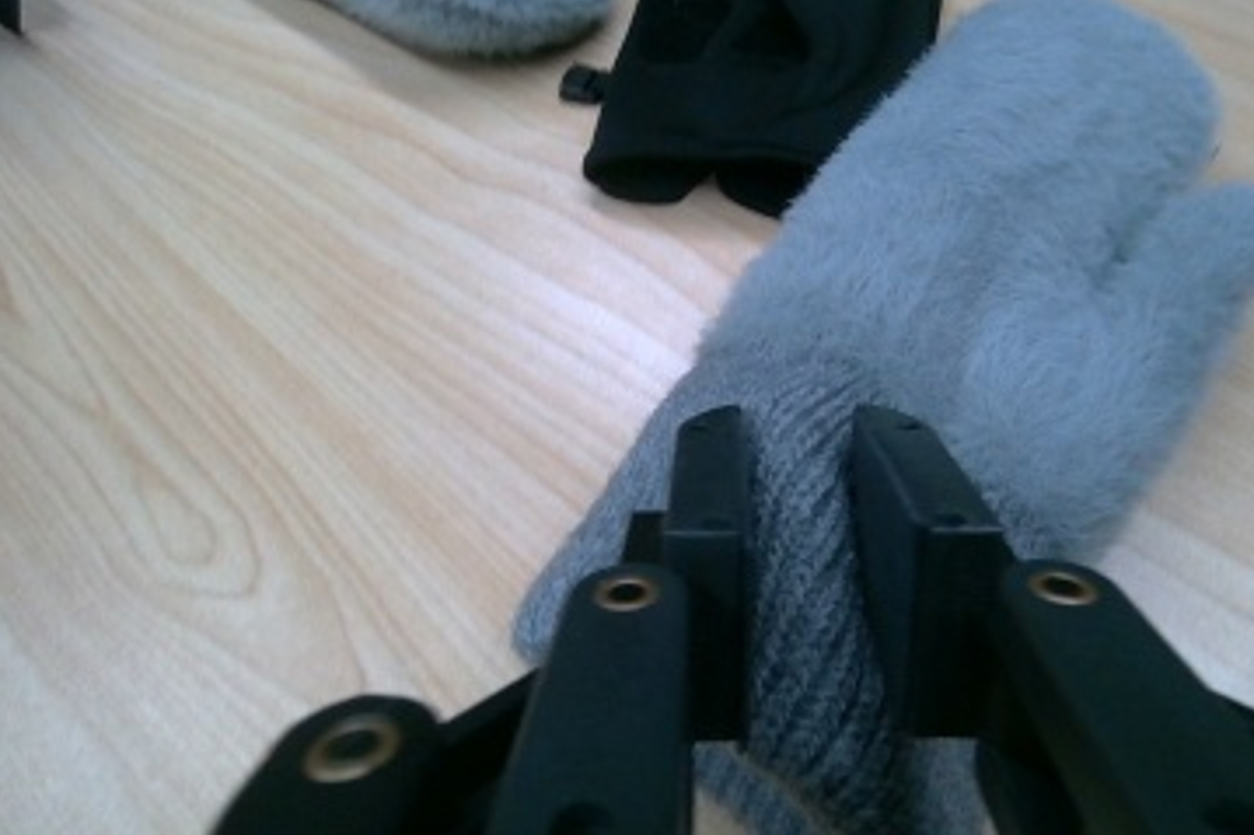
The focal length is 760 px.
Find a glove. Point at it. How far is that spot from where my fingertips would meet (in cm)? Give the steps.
Where the fingertips would meet: pixel (792, 459), depth ≈ 11.2 cm
Glove: pixel (1007, 274), depth ≈ 15.7 cm
Ahead = object depth − fingertip depth = 15.7 − 11.2 = 4.5 cm
Right of the fingertips ≈ 4.8 cm
Down from the fingertips ≈ -3.6 cm
Distance = √(ahead² + right² + down²) = √(4.5² + 4.8² + (-3.6)²) = 7.5 cm
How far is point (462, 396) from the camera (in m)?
0.182
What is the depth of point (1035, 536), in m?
0.125
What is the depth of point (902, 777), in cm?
8.6
